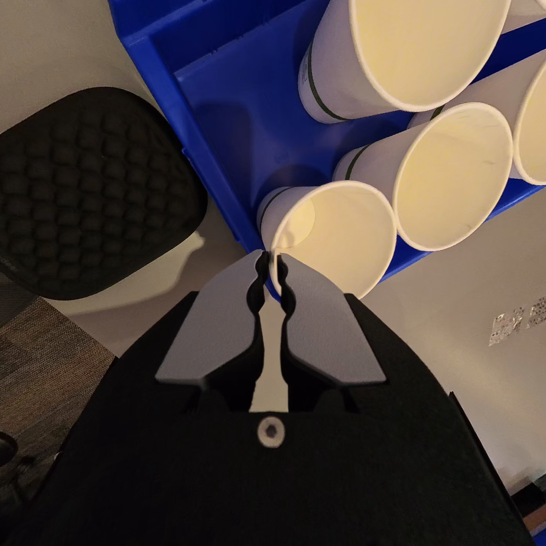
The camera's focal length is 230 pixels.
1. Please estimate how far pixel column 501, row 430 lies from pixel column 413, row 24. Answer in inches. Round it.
39 inches
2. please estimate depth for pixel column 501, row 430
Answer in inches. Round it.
26 inches
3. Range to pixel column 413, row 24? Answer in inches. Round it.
5 inches
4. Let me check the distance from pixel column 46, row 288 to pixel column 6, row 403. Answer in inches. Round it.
53 inches
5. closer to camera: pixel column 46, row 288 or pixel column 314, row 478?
pixel column 314, row 478
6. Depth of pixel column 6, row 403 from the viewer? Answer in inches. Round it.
38 inches
